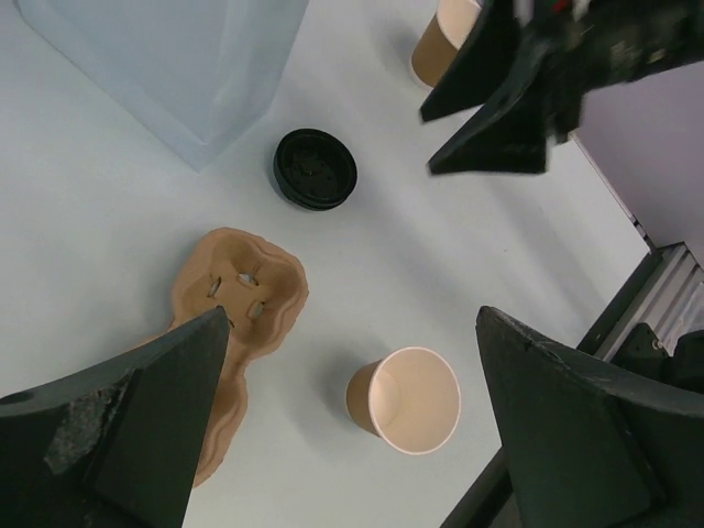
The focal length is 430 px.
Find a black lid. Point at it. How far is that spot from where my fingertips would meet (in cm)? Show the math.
Where the fingertips would meet: at (350, 318), depth ≈ 14.9 cm
Black lid: at (314, 165), depth ≈ 46.6 cm
Forward = object depth - fingertip depth = 46.6 - 14.9 = 31.7 cm
Right of the fingertips ≈ -4.3 cm
Down from the fingertips ≈ -12.8 cm
Straight-line distance = √(forward² + right² + down²) = √(31.7² + (-4.3)² + (-12.8)²) = 34.5 cm
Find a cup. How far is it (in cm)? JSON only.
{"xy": [402, 396], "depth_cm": 44.5}
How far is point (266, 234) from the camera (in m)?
0.44
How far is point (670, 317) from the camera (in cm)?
66.9
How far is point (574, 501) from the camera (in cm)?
8.5
